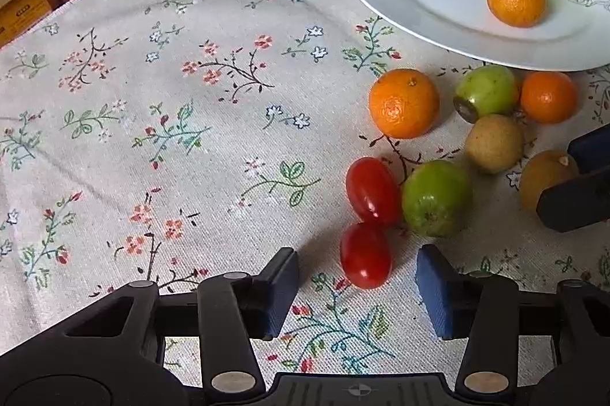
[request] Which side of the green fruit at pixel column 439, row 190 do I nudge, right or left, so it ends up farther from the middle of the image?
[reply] left
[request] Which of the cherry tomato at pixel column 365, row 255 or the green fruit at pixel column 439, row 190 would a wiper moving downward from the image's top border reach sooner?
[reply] the green fruit
